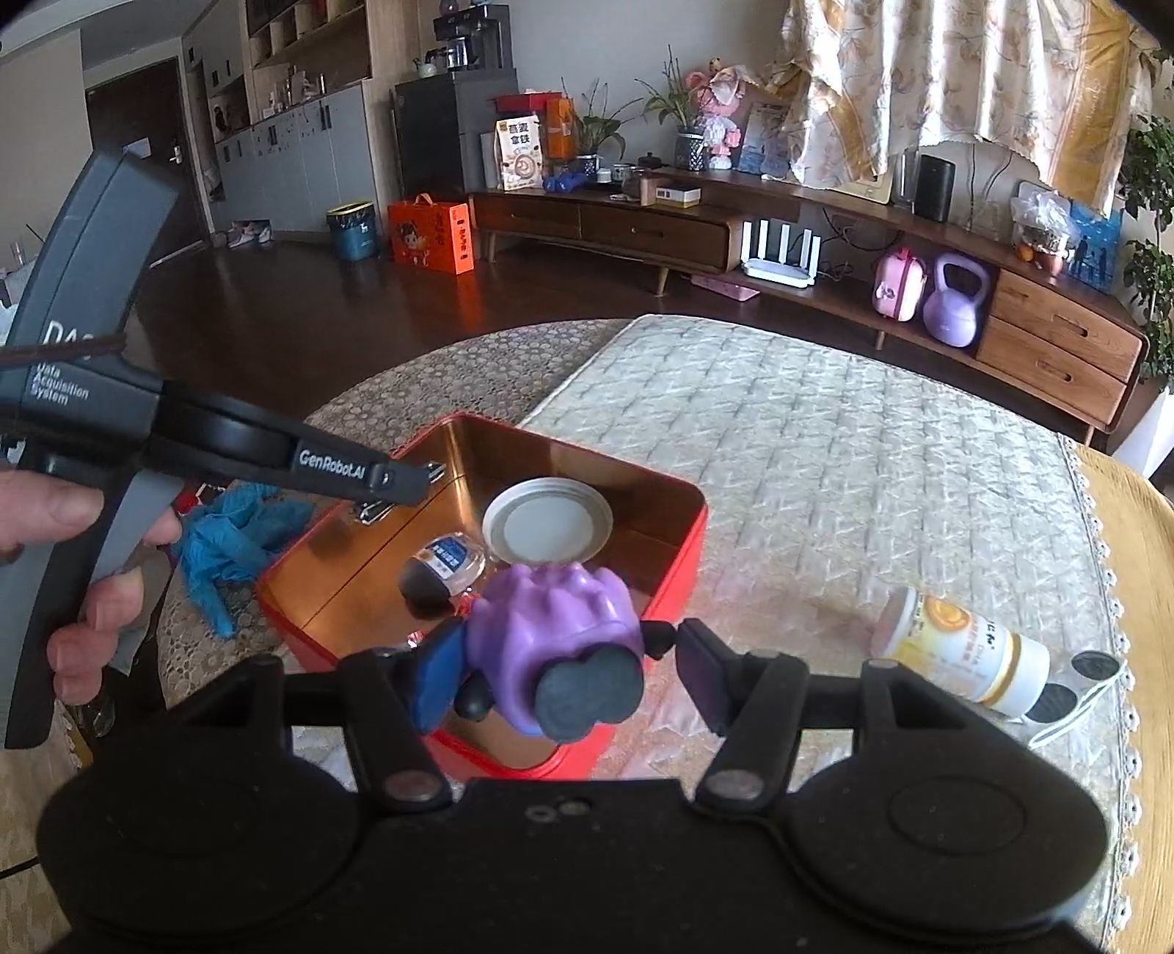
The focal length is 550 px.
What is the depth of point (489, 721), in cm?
25.8
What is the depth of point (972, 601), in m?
0.289
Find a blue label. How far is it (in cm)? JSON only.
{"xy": [445, 566], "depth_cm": 30.4}
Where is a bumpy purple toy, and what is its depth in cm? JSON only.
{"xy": [555, 624], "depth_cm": 12.7}
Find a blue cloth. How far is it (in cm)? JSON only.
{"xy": [228, 536], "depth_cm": 30.2}
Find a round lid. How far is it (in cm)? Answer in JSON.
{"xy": [547, 523], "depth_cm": 32.2}
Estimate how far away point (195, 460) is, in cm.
11.3
